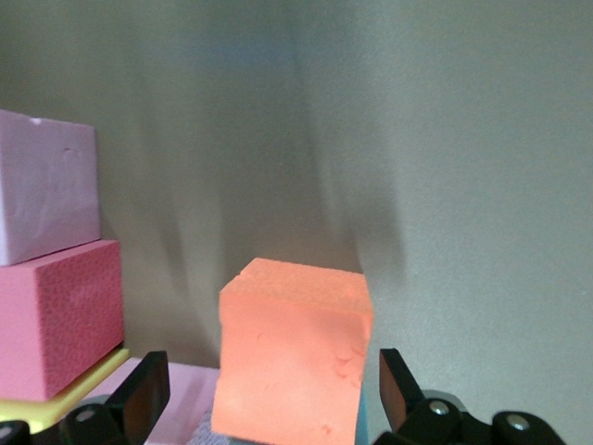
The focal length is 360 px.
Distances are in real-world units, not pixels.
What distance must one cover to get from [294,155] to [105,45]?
4.66 inches

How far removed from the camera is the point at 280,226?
0.194 m

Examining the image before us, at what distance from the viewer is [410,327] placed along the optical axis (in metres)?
0.193

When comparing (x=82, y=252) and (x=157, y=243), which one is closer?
(x=82, y=252)

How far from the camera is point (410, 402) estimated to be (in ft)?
0.370

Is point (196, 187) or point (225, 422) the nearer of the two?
point (225, 422)

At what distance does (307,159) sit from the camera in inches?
7.38

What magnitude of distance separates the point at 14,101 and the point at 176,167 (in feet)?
0.334

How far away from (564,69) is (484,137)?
0.046 m

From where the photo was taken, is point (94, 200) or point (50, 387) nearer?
point (50, 387)

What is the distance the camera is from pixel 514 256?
18.2cm

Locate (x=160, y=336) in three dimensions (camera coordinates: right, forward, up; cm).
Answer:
(-8.2, 21.1, -6.6)

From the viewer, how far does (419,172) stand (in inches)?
7.17

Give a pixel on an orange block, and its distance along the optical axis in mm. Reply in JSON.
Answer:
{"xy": [293, 358], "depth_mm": 138}

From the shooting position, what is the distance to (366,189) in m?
0.186

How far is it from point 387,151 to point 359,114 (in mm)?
24

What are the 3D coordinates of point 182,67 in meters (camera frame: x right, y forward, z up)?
(-0.062, 0.188, 0.083)

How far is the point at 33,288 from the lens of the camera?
147mm
